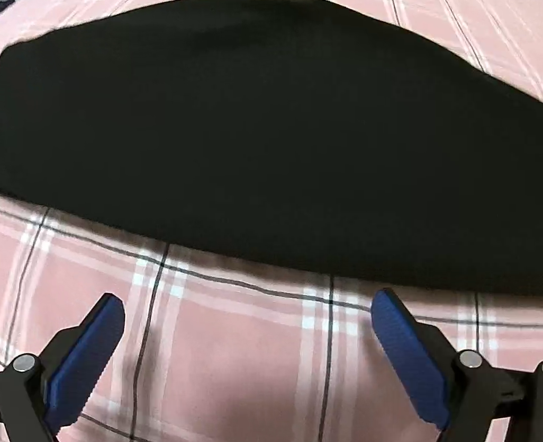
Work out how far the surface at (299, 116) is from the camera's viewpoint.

~18cm

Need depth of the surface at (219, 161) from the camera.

~16cm

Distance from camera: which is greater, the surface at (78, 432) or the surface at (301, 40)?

The surface at (301, 40)

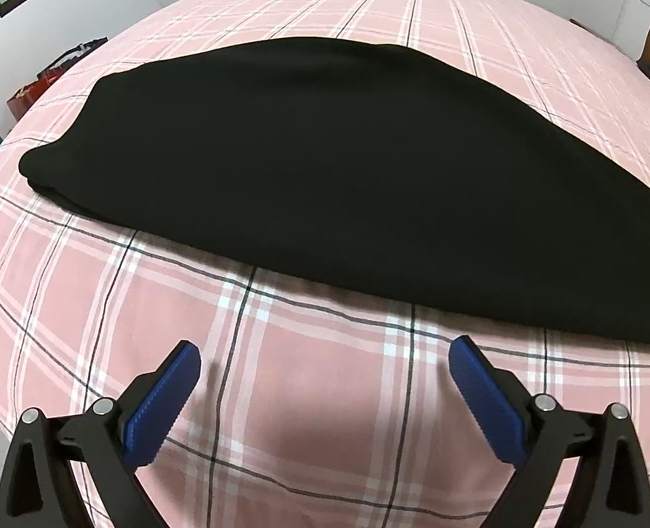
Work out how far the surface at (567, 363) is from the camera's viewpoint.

~12cm

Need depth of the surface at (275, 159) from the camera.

~16cm

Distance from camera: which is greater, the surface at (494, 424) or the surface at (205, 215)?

The surface at (205, 215)

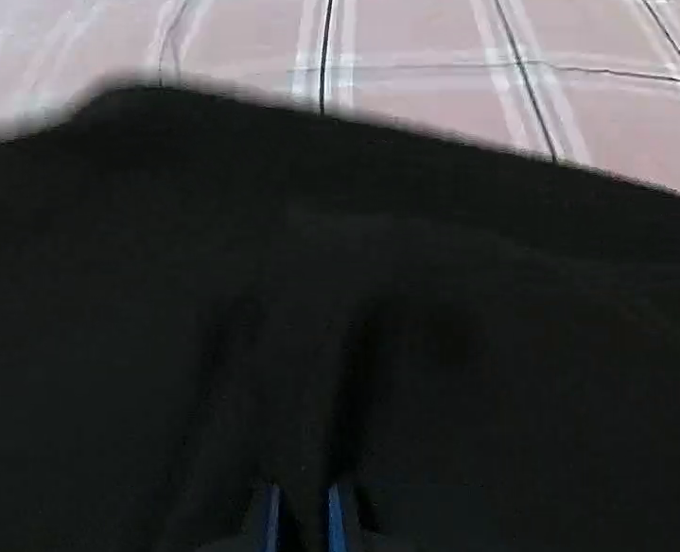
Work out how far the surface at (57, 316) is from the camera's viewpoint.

~20cm

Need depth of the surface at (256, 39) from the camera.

~33cm

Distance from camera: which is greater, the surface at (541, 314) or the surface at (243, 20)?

The surface at (243, 20)

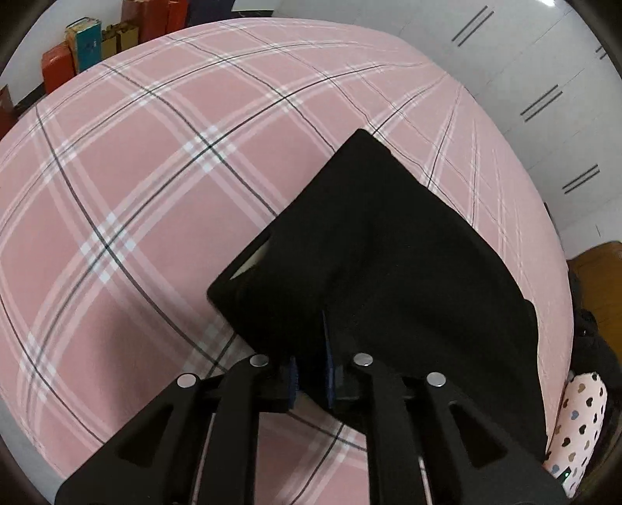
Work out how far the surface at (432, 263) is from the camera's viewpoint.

~17cm

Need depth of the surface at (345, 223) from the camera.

~15cm

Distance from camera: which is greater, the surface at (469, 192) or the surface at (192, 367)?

The surface at (469, 192)

